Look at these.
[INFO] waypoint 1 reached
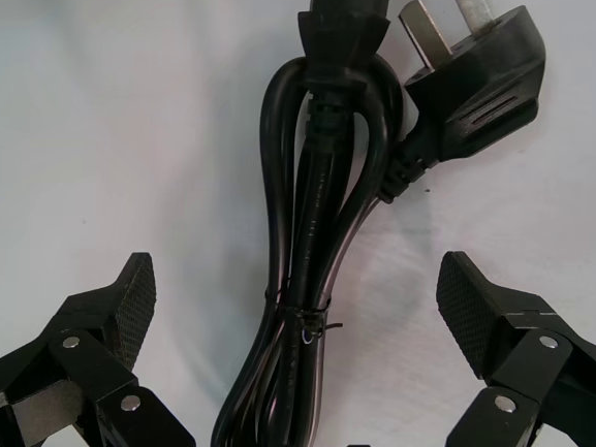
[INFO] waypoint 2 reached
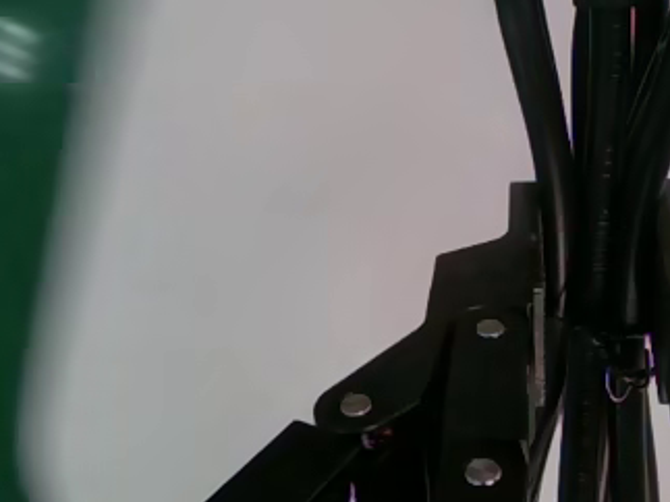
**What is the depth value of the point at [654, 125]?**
127 millimetres

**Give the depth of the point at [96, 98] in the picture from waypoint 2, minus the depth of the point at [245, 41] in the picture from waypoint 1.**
215 millimetres

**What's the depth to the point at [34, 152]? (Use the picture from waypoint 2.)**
414 millimetres

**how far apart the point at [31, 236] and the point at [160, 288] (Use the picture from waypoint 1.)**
77 millimetres

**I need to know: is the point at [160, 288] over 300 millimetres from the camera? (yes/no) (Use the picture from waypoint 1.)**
no

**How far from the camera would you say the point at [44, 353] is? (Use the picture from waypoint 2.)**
440 millimetres

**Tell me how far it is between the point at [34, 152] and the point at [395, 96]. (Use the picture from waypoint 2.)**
185 millimetres

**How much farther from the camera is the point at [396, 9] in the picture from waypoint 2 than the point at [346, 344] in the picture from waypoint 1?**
99 millimetres

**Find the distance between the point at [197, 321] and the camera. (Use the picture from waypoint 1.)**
211 millimetres

